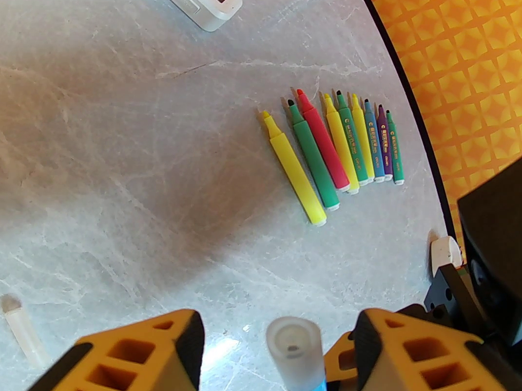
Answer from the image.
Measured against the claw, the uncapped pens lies right.
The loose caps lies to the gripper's left.
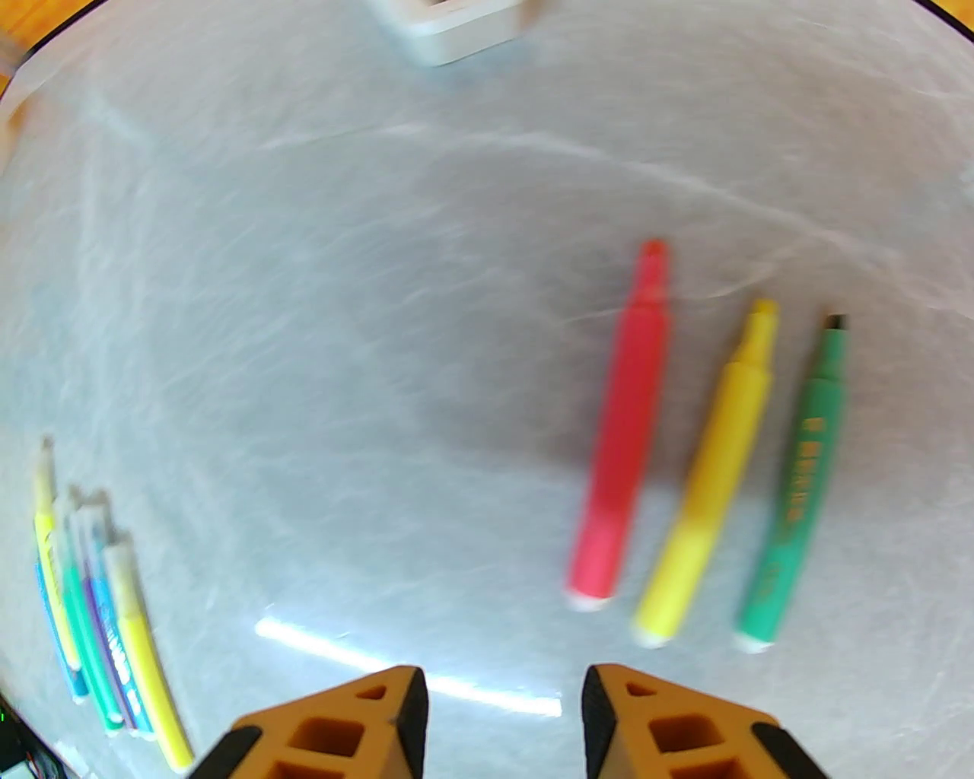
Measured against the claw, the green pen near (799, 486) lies right.
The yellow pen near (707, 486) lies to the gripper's right.
